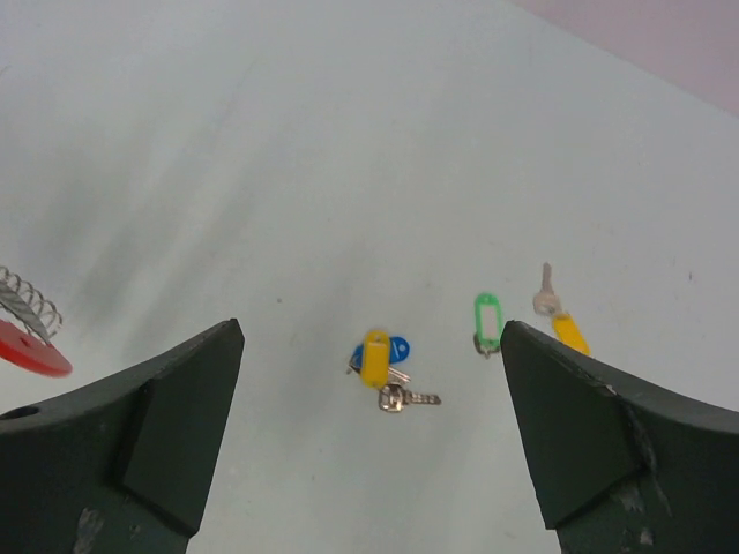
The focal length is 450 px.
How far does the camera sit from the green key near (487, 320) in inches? roughly 16.0 in
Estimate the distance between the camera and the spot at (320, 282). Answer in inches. roughly 15.7 in
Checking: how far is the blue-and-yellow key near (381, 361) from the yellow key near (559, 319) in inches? roughly 6.9 in
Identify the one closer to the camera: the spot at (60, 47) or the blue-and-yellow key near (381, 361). the blue-and-yellow key near (381, 361)
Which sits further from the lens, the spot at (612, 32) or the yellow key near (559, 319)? the spot at (612, 32)
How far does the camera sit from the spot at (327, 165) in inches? roughly 17.1 in
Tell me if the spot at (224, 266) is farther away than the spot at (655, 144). no
